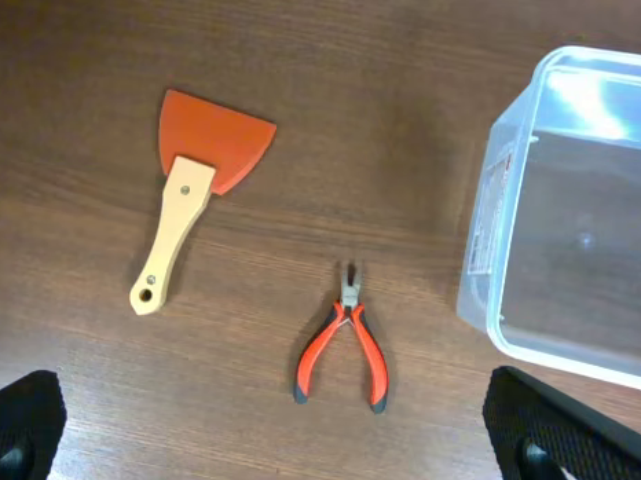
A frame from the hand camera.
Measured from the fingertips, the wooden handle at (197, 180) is twenty-eight centimetres away.
